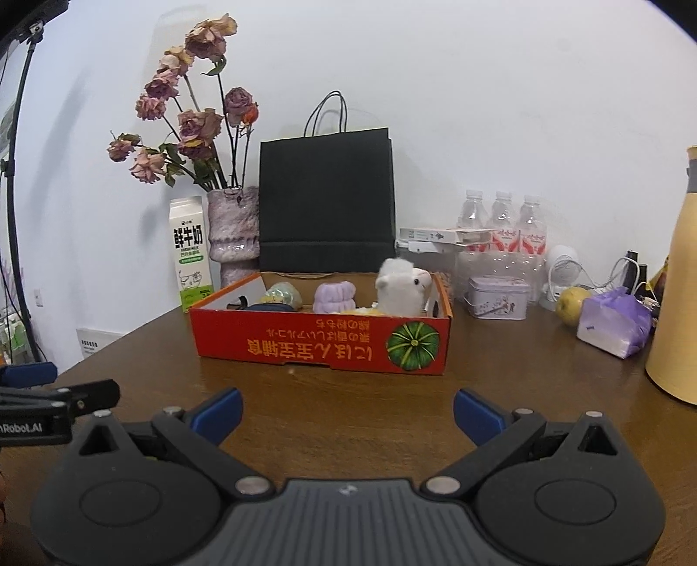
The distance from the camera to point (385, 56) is 51.9 cm.
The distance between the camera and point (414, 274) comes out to 36.4 cm.
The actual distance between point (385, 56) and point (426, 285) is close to 53.1 cm.
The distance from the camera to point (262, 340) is 37.7 cm.
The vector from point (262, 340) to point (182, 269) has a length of 32.4 cm.
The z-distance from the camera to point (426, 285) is 37.2 cm.
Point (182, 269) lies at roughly 57.7 cm from the camera.
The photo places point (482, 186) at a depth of 57.6 cm.
